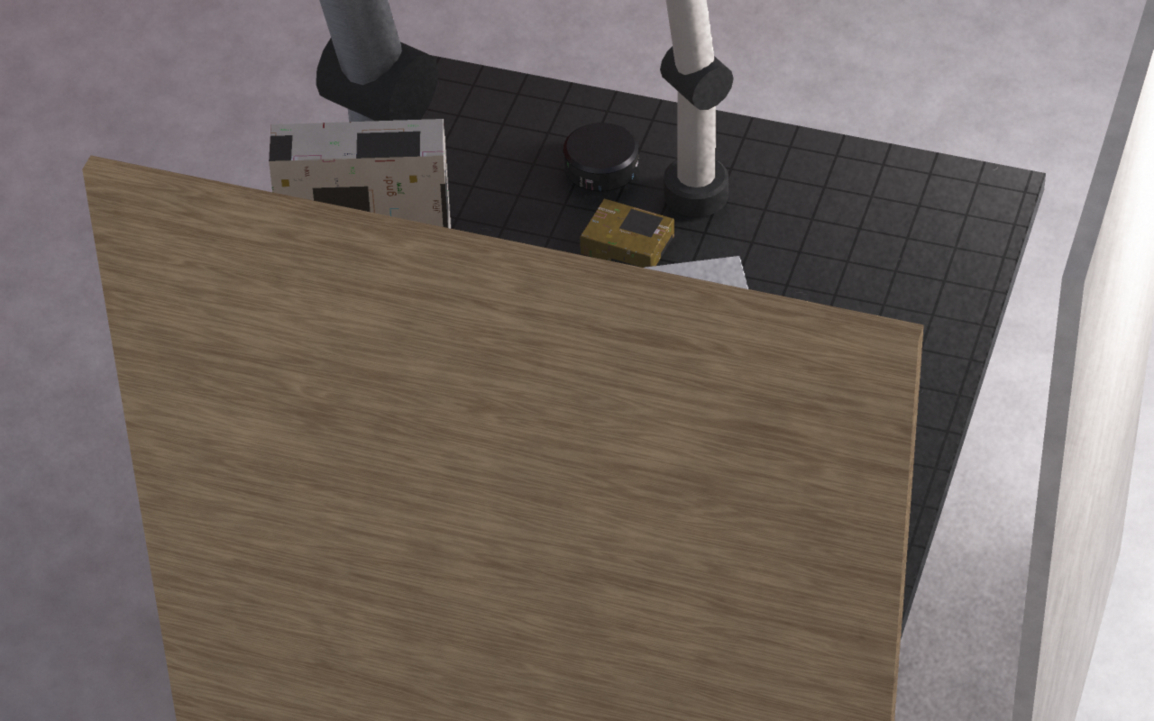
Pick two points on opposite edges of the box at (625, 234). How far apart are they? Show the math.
Real size ≈ 9.1 cm
Endpoints: (588, 224), (666, 247)
Size in the image = √((666 - 588)² + (247 - 224)²) = 81 px
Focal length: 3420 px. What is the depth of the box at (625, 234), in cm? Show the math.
Depth = focal length × real size / size in the image = 3420 × 9.1 / 81 = 384.2 cm
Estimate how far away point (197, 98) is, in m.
4.902
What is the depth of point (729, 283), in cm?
367.2
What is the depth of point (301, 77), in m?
4.930
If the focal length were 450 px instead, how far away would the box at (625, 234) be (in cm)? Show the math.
Depth = focal length × real size / size in the image = 450 × 9.1 / 81 = 50.6 cm
